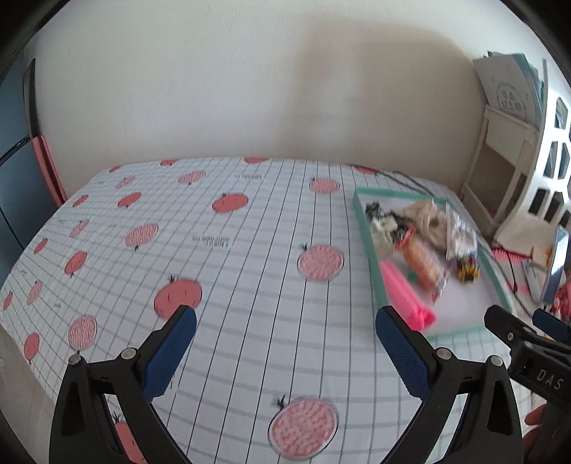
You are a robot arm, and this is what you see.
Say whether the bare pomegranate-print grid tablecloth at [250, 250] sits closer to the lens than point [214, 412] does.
No.
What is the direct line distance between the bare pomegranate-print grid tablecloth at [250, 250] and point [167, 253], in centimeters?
13.3
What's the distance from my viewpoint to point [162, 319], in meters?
0.226
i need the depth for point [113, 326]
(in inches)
8.2
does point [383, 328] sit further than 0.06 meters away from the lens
Yes.
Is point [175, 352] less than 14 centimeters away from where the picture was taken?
Yes.
